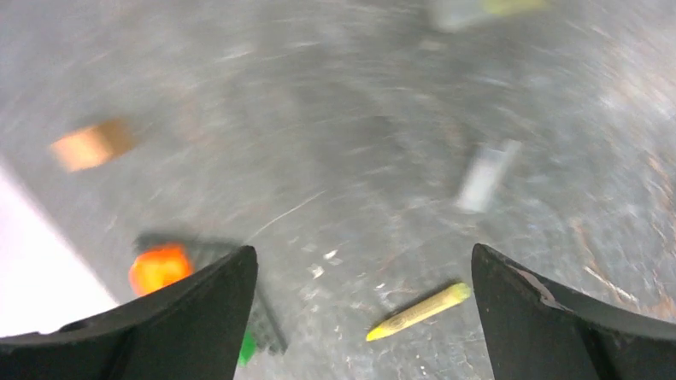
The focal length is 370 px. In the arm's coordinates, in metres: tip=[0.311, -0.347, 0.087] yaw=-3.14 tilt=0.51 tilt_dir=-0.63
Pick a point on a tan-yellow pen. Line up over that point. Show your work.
Tan-yellow pen: pixel (419, 312)
Where the gripper would land: (417, 173)
Gap right in the picture ~ 0.011 m
Gap up in the picture ~ -0.102 m
Picture right, in the arm's axes = (cos(yaw), sin(yaw)) = (cos(-3.14), sin(-3.14)) = (-1.000, -0.002)
Picture up, in the arm's axes = (-sin(yaw), cos(yaw)) = (0.002, -1.000)
Move = gap right * picture right + gap up * picture up = 0.011 * (-1.000, -0.002) + (-0.102) * (0.002, -1.000) = (-0.011, 0.102) m
Target = tip + move = (0.311, -0.347) + (-0.011, 0.102) = (0.300, -0.245) m
Distance to move = sqrt((-0.011)**2 + 0.102**2) = 0.103 m
Lined up already (within 0.02 m)? 0.103 >= 0.02, so no
